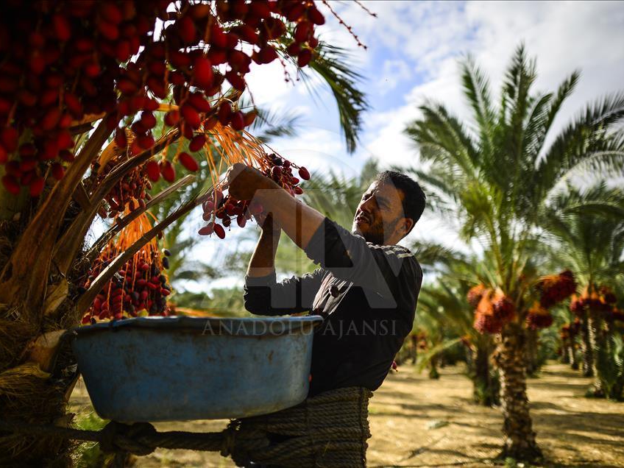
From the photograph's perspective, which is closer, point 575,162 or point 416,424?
point 575,162

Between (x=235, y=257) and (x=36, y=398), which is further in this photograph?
(x=235, y=257)

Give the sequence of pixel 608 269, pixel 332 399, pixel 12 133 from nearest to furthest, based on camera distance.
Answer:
pixel 12 133 < pixel 332 399 < pixel 608 269

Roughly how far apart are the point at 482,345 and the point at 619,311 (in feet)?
17.1

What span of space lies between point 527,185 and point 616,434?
13.4 feet

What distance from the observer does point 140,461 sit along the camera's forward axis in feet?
19.1

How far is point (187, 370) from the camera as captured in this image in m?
1.01

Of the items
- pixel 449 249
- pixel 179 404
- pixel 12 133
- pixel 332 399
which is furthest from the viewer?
pixel 449 249

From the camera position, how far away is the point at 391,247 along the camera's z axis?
1565mm

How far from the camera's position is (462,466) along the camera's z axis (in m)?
6.32

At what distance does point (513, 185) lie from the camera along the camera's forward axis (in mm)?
6437

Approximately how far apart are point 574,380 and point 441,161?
427 inches

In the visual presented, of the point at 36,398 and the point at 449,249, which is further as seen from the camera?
the point at 449,249

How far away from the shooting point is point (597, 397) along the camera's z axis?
443 inches

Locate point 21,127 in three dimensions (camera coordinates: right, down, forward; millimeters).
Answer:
(-491, -180, 858)

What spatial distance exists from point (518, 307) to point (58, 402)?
6.94 m

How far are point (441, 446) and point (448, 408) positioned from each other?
3.46m

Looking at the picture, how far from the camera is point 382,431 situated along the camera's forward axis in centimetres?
818

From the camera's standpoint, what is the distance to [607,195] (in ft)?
24.9

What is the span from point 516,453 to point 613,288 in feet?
27.8

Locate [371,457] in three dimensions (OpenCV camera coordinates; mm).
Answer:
(751, 2838, 6555)

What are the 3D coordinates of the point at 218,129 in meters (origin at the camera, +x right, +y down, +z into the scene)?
(-0.26, -0.29, 1.44)

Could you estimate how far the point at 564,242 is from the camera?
38.8 ft
